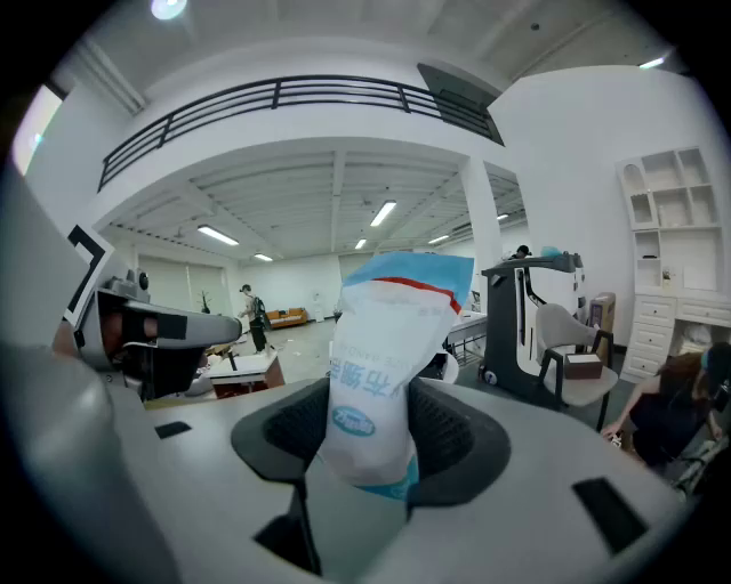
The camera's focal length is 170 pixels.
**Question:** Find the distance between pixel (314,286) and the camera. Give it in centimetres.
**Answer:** 652.6 cm

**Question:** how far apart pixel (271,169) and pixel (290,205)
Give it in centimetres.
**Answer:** 118.8 cm

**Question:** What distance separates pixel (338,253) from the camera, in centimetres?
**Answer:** 664.9 cm

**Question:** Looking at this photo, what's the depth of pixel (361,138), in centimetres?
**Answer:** 141.3 cm

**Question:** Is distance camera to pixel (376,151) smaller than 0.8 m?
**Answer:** nope

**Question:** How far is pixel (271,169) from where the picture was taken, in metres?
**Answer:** 1.896 m

